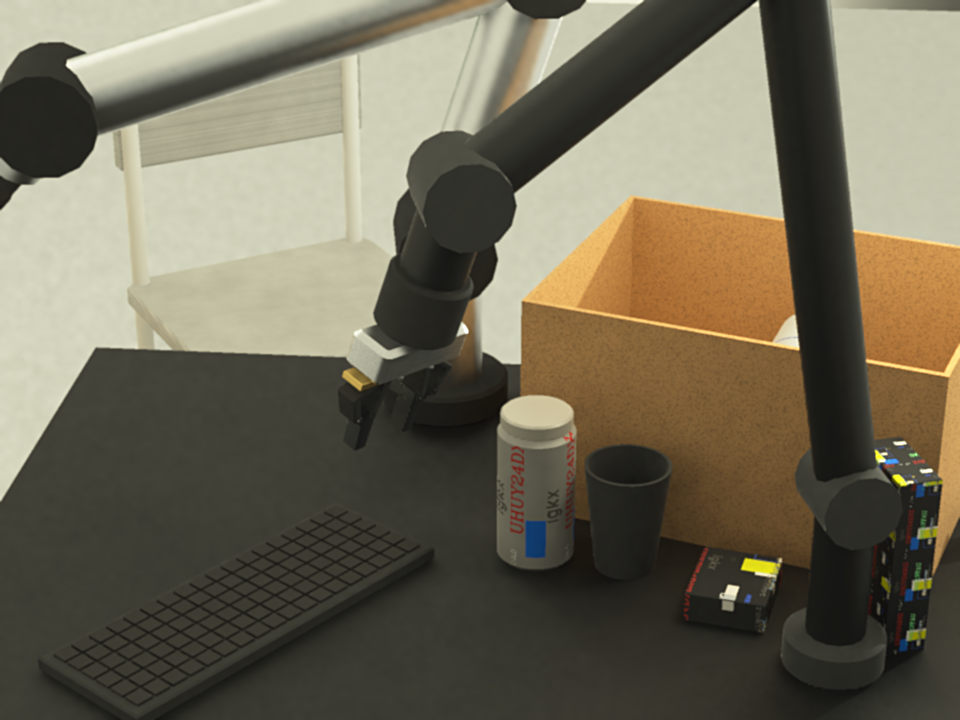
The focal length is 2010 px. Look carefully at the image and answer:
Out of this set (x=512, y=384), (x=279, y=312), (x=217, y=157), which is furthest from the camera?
(x=217, y=157)

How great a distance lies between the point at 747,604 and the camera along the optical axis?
1764 millimetres

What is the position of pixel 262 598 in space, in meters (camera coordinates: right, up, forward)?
(-0.194, -0.212, 1.791)

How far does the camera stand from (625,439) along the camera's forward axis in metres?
1.90

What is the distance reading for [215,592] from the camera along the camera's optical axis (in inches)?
70.87

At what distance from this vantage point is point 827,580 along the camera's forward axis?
166.9 cm

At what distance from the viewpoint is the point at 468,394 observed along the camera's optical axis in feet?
6.94

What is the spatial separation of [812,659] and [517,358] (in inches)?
94.33

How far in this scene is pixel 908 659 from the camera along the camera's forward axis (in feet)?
5.69

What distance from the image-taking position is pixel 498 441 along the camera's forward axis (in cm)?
183.0

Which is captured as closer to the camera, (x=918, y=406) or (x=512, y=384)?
(x=918, y=406)

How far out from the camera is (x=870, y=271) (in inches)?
80.52

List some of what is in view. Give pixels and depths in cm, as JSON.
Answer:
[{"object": "box", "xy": [733, 589], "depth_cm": 178.4}, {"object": "cup", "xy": [626, 507], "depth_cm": 180.8}]

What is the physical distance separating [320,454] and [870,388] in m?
0.59

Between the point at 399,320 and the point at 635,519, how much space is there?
1.452 ft

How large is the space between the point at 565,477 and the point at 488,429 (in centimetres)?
30.3

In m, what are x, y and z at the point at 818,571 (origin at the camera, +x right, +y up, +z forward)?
(0.282, -0.176, 1.673)

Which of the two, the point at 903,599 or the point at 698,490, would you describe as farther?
the point at 698,490
